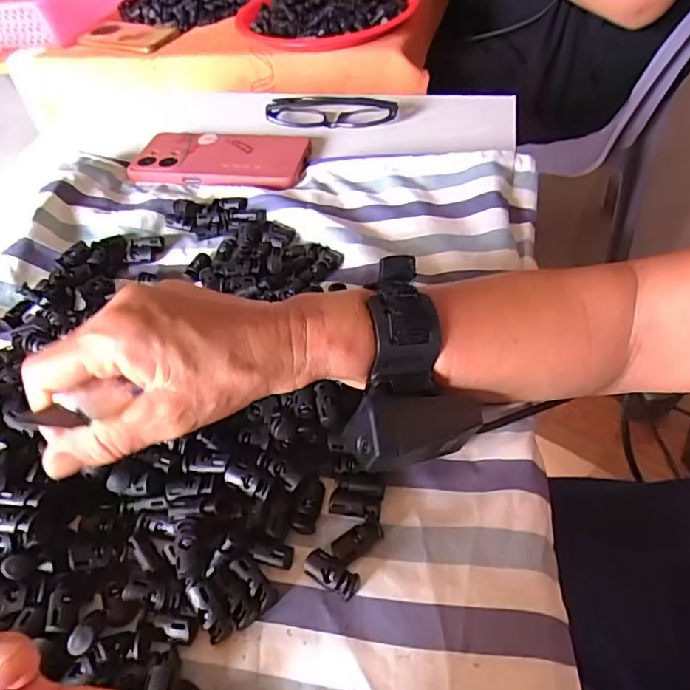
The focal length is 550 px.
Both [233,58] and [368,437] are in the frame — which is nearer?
[368,437]

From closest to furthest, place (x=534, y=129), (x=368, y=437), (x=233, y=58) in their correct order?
(x=368, y=437), (x=233, y=58), (x=534, y=129)

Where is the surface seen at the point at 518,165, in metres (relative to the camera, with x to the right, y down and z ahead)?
(0.148, -0.154, 0.468)

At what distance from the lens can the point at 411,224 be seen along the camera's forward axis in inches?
16.91

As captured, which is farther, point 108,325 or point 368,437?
point 368,437

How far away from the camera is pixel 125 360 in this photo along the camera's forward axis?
0.23 m

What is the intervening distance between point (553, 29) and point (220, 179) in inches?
23.57

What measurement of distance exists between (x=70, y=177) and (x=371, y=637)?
446 mm

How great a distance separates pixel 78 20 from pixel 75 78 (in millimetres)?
311

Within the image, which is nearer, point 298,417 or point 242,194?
point 298,417

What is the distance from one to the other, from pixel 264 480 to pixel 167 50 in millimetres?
754

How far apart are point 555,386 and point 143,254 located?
0.32 m

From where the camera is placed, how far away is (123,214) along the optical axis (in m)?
0.47

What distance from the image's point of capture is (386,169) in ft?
1.56

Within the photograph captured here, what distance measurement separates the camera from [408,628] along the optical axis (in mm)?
259

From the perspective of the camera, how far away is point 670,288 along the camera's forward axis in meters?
0.30

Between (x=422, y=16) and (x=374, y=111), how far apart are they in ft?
1.13

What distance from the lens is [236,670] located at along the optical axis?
0.25 m

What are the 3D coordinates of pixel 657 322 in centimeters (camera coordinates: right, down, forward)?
(17.0, -1.3, 30.4)

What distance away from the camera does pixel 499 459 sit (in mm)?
311

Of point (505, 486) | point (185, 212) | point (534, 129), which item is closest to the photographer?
point (505, 486)

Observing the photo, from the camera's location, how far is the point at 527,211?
1.445ft

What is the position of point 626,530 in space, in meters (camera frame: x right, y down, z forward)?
(0.187, 0.123, 0.376)
